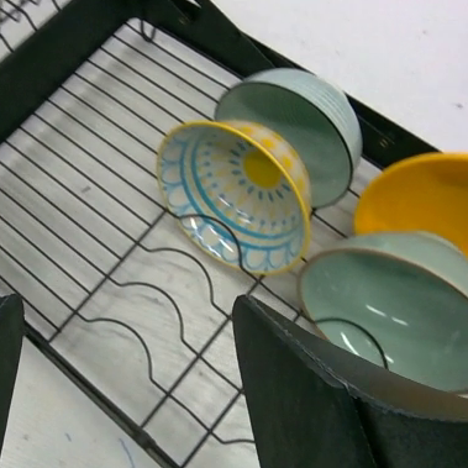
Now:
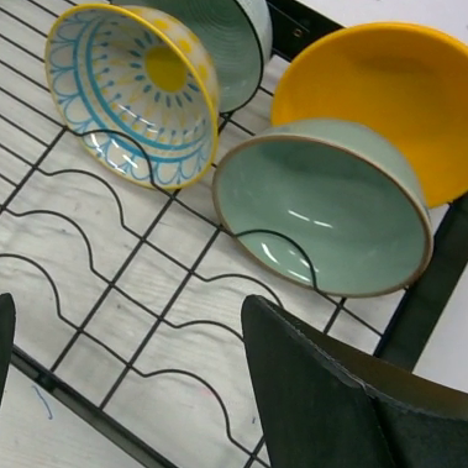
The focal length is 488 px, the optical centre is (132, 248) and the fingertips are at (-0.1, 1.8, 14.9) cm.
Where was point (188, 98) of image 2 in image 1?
[280, 195]
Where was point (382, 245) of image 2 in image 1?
[457, 346]
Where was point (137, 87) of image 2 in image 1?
[233, 179]
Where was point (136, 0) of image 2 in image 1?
[239, 108]
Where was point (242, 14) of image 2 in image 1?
[336, 132]
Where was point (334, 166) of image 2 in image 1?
[412, 274]
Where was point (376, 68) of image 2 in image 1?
[453, 185]
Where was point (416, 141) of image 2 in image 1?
out of view
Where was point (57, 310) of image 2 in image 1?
[149, 373]
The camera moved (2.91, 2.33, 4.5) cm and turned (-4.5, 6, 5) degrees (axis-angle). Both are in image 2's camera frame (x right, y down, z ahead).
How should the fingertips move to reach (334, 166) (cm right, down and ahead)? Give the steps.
Match in image 1: (412, 274)
Lens distortion: small
With the camera's turn undone = (412, 274) rotated by (4.5, -6, -5) degrees = (347, 214)
Disparity in y = 214 − 166 = 48 px
Pixels from centre = 214 − 248 = -34 px
Depth = (focal length × move down − pixels from centre × move ahead) / disparity = (488 × 2.33 − (-34) × 4.5) / 48 = (1137.04 − (-153)) / 48 = 1290.04 / 48 = 26.9 cm
Right of the camera = (x − centre x) × depth / focal length = (334 − 132) × 26.9 / 488 = 11.1 cm
Down from the camera = (y − centre y) × depth / focal length = (166 − 248) × 26.9 / 488 = -4.5 cm
From the fingertips = (right, down, depth) − fingertips = (11.1, -4.5, 26.9) − (-0.1, 1.8, 14.9) = (11.2, -6.3, 12.0) cm
Would the fingertips close on that exact spot? no
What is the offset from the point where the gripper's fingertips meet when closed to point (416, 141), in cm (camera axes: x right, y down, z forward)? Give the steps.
Match in image 1: out of view, so can't triangulate
Depth by eye ≈ 29.7 cm
Right of the camera ≈ 17.6 cm
Down from the camera ≈ -6.6 cm
From the fingertips = (right, down, depth) − fingertips = (17.6, -6.6, 29.7) − (-0.1, 1.8, 14.9) = (17.7, -8.4, 14.8) cm
Would the fingertips close on that exact spot? no
